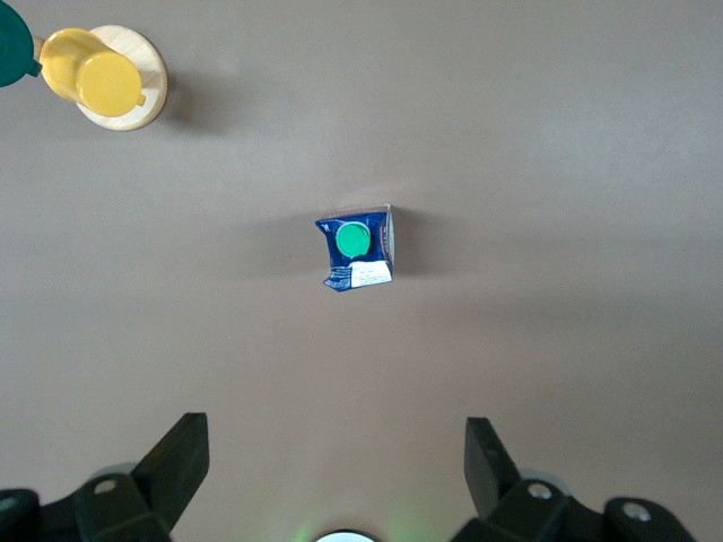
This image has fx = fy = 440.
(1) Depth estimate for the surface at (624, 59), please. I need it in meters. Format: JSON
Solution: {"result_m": 0.553}
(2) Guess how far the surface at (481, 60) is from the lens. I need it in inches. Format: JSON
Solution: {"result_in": 22.1}
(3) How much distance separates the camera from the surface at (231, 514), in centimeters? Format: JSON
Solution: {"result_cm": 71.0}
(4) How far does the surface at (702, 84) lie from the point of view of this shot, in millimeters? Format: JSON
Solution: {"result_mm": 553}
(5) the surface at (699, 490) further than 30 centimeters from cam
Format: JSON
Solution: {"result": true}
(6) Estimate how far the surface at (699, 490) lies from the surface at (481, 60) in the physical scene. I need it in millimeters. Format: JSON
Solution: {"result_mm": 705}
